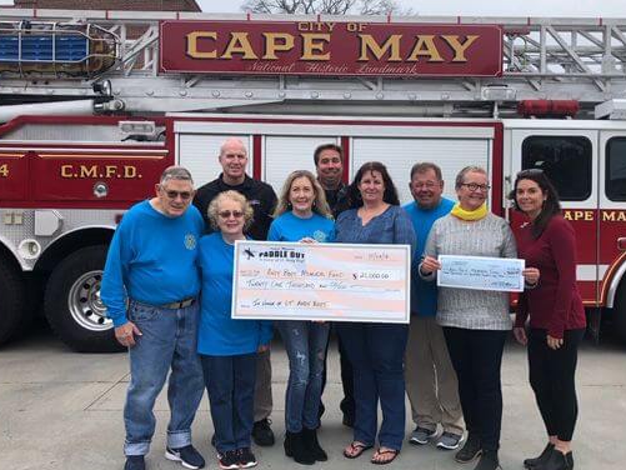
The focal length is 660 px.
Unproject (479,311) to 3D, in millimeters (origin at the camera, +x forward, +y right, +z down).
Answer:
(3515, 896, 414)

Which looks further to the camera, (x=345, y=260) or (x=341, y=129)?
(x=341, y=129)

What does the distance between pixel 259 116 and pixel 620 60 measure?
3940 mm

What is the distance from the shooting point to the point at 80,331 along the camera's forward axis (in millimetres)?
6434

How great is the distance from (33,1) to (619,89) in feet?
93.3

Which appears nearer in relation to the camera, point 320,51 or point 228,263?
point 228,263

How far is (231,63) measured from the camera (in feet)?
22.1

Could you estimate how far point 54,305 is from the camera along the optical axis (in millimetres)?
6380

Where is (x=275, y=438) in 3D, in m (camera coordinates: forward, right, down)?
(4.23, -0.24, 1.29)

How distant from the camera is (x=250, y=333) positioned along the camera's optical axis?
3.69 metres

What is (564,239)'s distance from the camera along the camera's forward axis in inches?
132

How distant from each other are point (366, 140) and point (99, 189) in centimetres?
258

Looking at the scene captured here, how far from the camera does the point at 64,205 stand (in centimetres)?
636

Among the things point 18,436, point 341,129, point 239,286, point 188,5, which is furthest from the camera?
point 188,5

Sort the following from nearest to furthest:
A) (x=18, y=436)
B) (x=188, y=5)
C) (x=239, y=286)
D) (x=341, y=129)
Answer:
(x=239, y=286) → (x=18, y=436) → (x=341, y=129) → (x=188, y=5)

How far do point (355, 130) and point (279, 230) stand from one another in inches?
106

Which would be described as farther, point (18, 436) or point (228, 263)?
point (18, 436)

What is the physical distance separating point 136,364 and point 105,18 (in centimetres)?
470

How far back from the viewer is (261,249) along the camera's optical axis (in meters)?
3.61

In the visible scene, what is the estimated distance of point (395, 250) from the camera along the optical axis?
358 centimetres

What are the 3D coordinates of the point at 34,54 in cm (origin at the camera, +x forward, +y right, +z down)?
(690, -289, -187)

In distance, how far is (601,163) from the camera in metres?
6.07

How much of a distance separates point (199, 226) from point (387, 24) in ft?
12.9
